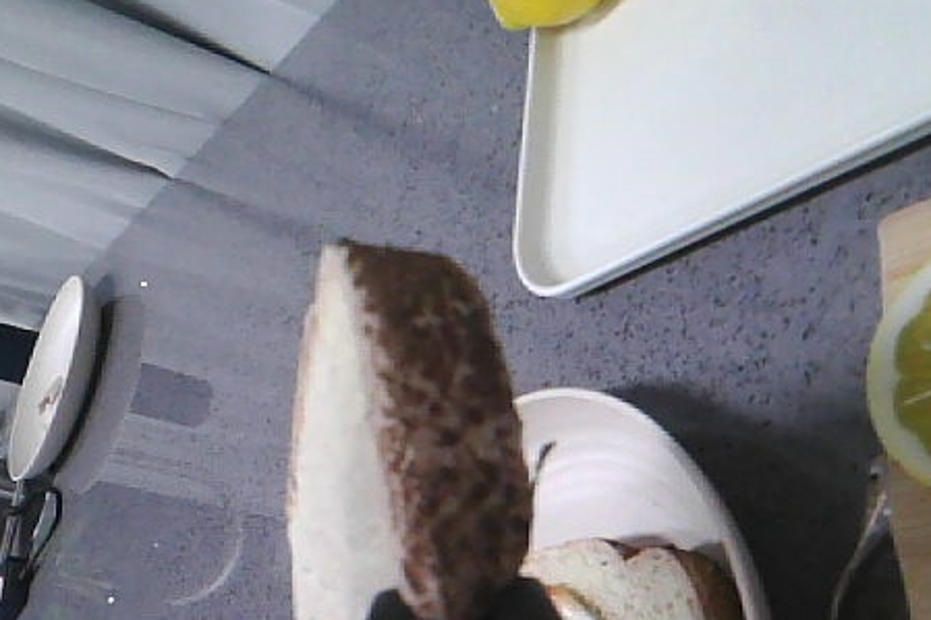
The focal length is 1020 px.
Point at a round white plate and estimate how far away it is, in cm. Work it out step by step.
Pixel: (52, 390)
Edge pixels: (24, 478), (87, 289)
Span in the image = √((87 - 24)² + (478 - 289)²) = 199 px
Physical span ≈ 19.6 cm
Depth = focal length × physical span / span in the image = 1020 × 19.6 / 199 = 100.5 cm
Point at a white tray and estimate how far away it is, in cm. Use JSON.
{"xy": [768, 48], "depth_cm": 32.5}
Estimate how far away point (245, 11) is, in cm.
73.9
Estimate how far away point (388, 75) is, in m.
0.585
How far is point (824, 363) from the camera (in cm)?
27.4
